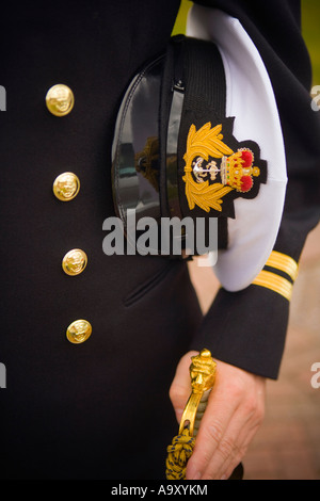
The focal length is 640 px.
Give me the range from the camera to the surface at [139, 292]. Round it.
The camera is 56 centimetres from the surface at [139, 292].

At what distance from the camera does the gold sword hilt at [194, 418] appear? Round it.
50 centimetres.

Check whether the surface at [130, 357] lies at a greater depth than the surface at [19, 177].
yes

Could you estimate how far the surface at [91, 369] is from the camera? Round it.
Close to 55 centimetres.

